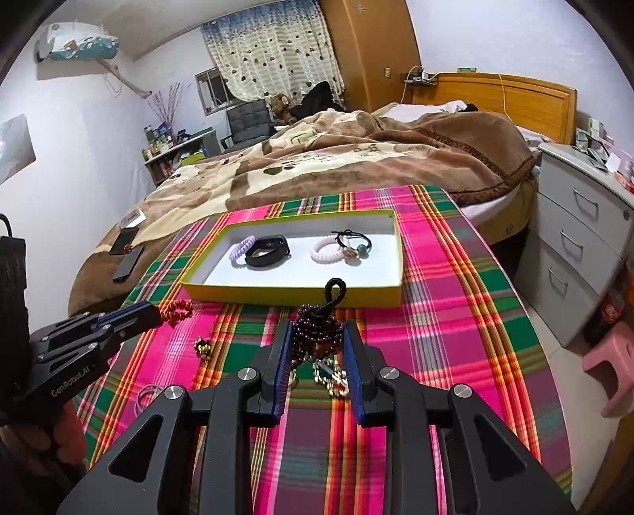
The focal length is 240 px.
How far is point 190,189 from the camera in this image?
964mm

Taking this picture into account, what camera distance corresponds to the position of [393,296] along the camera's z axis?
22.7cm

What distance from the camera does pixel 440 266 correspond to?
0.880ft

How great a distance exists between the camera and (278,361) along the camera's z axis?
82mm

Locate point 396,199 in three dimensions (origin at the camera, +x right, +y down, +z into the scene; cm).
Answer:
(14.7, -12.0, 41.7)

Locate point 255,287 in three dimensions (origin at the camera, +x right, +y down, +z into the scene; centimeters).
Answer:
(-6.5, 2.4, 25.9)

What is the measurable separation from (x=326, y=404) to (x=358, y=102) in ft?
7.653

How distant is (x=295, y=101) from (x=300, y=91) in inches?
5.33

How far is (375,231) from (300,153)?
849 mm

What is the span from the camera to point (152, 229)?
719mm

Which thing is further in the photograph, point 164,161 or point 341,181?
point 164,161

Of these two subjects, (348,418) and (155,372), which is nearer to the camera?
(348,418)

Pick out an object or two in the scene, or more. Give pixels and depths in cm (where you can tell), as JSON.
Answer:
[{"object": "black hair tie", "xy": [354, 239]}, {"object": "green-stone chain", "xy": [331, 376]}, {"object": "yellow-rimmed box", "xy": [293, 295], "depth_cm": 25.6}, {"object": "dark purple beaded bracelet", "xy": [317, 330]}]

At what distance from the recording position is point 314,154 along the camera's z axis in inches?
38.09

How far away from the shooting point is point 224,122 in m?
2.225

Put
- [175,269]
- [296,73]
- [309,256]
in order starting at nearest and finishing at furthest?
[309,256], [175,269], [296,73]

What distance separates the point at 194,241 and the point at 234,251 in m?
0.157

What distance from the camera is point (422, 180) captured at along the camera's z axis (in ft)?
1.910
